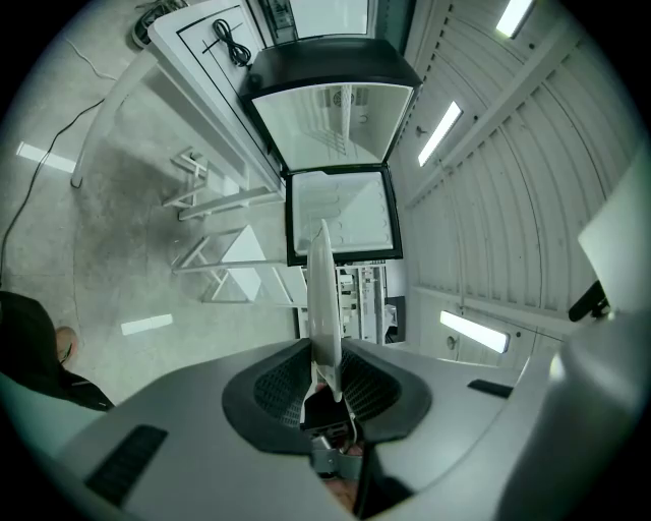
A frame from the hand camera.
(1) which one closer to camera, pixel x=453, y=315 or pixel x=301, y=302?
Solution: Pixel x=301, y=302.
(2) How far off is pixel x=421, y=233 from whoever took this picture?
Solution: 3.08 meters.
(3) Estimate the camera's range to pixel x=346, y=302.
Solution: 3.16 meters.
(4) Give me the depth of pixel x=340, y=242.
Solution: 0.60 meters.
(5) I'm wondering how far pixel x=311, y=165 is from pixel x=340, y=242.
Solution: 0.38 meters.
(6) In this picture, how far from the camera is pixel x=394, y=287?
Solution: 3.75 meters.
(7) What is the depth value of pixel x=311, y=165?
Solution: 0.62 meters.
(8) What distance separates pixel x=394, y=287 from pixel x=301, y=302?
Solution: 3.49 meters.
